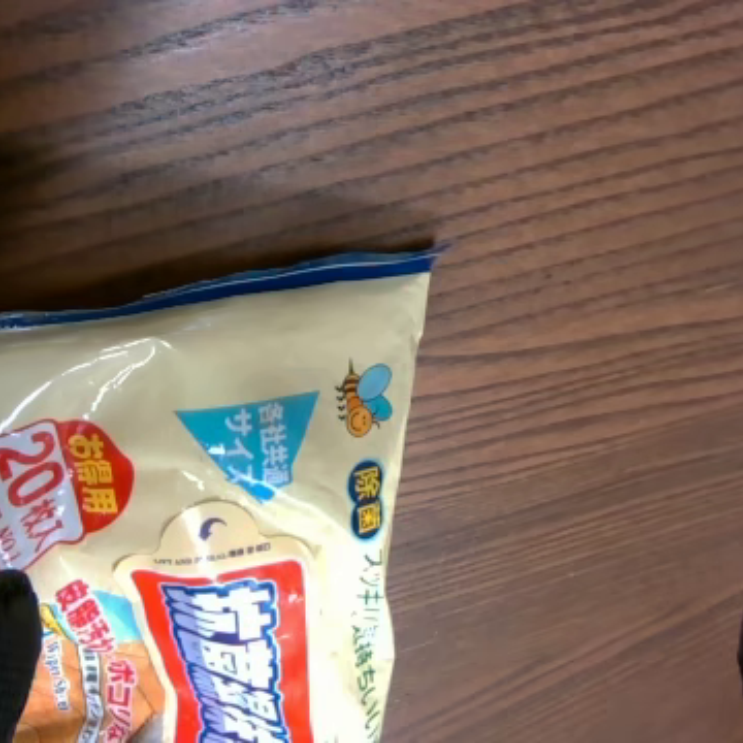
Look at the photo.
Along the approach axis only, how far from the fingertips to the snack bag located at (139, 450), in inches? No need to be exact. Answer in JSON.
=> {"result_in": 2}
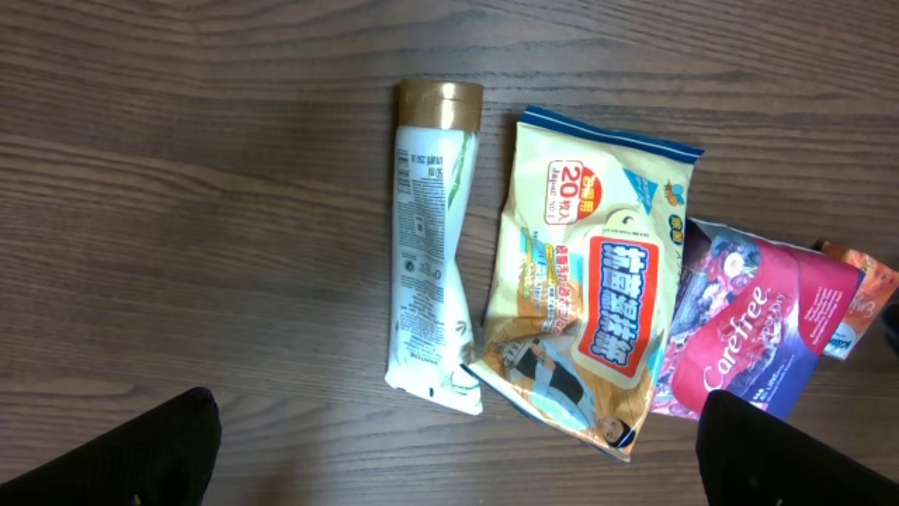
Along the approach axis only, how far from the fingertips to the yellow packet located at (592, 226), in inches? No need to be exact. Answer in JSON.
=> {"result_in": 7}
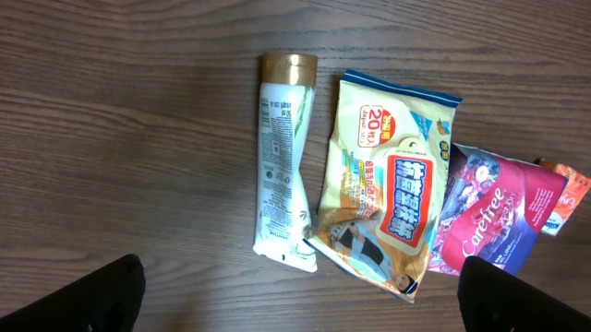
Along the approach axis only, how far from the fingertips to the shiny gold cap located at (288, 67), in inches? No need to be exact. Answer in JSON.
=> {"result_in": 7}
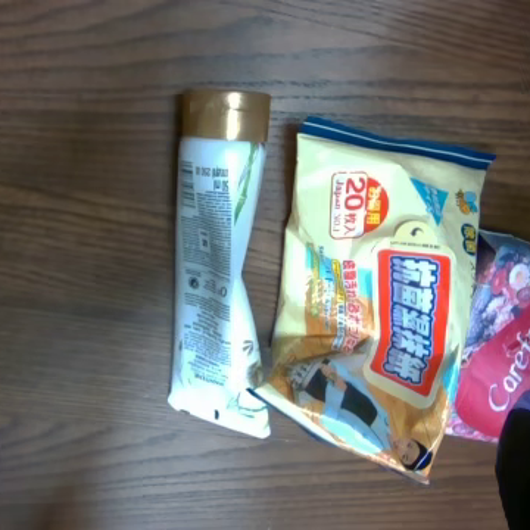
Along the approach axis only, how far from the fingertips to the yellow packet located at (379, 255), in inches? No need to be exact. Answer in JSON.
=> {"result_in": 7}
